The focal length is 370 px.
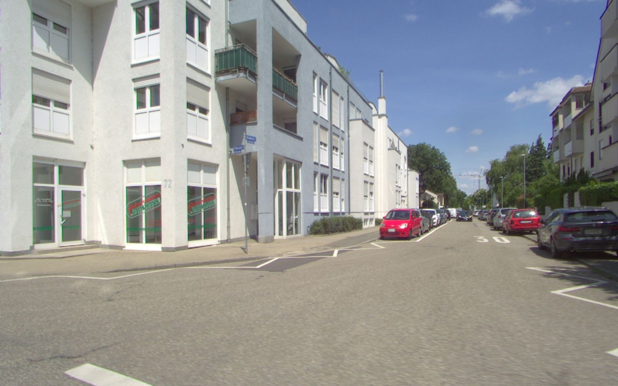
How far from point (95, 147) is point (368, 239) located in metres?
12.6

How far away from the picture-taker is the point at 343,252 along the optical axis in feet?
44.2

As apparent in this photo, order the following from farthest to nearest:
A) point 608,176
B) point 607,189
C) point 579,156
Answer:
point 579,156 → point 608,176 → point 607,189

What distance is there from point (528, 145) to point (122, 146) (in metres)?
76.6

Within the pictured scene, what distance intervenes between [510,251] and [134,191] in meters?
15.8

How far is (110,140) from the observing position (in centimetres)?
1470

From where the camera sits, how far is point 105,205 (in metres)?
14.7

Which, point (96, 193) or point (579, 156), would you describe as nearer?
point (96, 193)

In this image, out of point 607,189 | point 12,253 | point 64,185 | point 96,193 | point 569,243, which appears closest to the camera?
point 569,243

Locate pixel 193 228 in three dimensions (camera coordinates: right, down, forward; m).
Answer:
(-4.48, 1.32, 14.30)

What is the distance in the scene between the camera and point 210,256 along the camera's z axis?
1192 centimetres

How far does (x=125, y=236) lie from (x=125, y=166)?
265 cm

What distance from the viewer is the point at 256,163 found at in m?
18.4

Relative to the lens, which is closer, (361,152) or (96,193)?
(96,193)

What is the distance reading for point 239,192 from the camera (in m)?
17.1

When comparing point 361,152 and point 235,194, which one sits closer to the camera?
point 235,194

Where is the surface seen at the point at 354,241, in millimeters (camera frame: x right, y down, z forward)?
(2127, 2197, 17096)

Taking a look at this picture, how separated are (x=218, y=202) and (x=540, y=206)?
1144 inches

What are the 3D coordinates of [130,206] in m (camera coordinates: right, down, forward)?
(-6.89, 0.50, 14.25)

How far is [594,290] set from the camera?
6813mm

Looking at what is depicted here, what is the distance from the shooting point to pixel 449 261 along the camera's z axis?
10690 mm

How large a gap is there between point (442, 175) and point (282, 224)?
53.3m

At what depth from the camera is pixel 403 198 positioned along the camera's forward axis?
1989 inches
